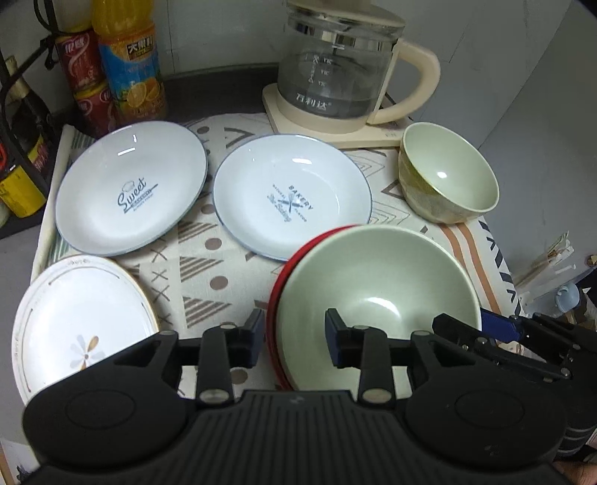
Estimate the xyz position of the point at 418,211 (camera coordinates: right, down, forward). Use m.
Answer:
(0.158, -0.049, 0.332)

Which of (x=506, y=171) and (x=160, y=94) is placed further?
(x=506, y=171)

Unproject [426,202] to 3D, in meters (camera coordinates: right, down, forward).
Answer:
(0.154, -0.055, 0.298)

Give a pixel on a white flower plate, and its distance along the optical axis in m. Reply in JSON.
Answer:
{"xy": [82, 320], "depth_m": 0.219}

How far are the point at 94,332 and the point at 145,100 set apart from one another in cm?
30.9

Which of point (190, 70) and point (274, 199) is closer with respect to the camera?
point (274, 199)

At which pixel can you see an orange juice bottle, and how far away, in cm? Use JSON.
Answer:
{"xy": [130, 64], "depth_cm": 24.7}

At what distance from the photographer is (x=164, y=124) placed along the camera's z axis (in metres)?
0.314

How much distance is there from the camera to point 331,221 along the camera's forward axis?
0.318 metres

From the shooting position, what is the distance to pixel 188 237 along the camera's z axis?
0.942 feet

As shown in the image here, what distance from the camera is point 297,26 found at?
0.244m

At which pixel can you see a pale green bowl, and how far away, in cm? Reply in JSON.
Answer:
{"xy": [377, 294], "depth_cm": 22.0}

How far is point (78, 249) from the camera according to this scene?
0.223 metres

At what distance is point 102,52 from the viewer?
21.8 centimetres

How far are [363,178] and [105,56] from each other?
0.373 m

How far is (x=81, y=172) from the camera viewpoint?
27.3cm

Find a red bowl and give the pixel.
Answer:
(272, 311)

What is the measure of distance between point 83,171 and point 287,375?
348 millimetres

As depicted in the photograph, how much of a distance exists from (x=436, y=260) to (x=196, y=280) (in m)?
0.221

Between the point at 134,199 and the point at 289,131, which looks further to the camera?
the point at 289,131

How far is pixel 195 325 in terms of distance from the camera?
247 mm
